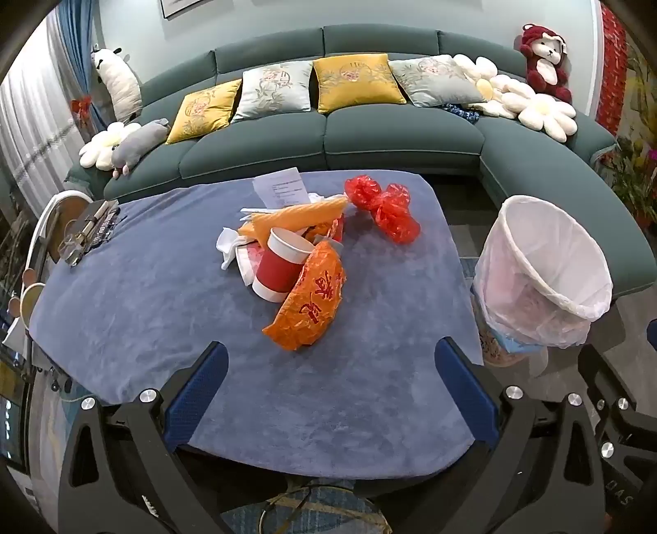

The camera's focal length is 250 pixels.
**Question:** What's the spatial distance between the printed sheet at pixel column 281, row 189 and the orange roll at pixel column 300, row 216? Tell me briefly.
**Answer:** About 10.9 cm apart.

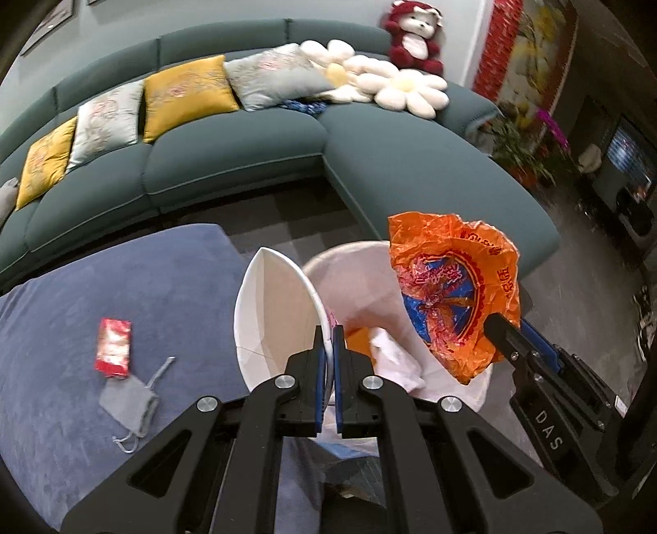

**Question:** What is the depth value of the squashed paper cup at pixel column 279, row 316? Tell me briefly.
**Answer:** Around 16.2 cm.

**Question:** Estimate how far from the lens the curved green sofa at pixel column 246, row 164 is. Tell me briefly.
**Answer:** 79.1 cm, roughly.

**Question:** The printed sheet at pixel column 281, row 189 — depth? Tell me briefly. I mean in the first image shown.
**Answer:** Around 41.4 cm.

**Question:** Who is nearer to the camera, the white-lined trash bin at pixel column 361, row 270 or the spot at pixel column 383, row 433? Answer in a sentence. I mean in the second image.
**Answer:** The spot at pixel column 383, row 433 sits closer.

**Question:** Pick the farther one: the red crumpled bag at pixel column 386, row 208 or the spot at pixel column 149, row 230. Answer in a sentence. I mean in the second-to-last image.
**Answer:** That's the spot at pixel column 149, row 230.

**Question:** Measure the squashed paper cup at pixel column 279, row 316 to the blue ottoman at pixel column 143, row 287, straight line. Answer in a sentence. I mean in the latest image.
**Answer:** I'd say 31.8 cm.

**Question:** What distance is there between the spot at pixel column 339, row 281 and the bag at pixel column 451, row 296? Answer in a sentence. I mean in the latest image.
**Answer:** They're about 19.4 cm apart.

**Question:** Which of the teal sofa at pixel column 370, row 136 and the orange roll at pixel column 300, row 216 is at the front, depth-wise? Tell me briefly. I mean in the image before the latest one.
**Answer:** The orange roll.

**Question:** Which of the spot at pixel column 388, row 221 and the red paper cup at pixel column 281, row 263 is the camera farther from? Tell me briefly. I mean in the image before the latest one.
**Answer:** Probably the spot at pixel column 388, row 221.

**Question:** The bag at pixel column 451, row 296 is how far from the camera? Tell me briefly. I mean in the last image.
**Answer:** Around 15.6 cm.

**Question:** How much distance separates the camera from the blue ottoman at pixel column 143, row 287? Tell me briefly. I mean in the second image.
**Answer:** Depth: 33.1 cm.

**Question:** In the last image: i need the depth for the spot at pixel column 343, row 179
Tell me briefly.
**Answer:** Roughly 77.7 cm from the viewpoint.

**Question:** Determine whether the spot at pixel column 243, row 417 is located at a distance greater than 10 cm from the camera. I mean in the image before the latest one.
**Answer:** Yes

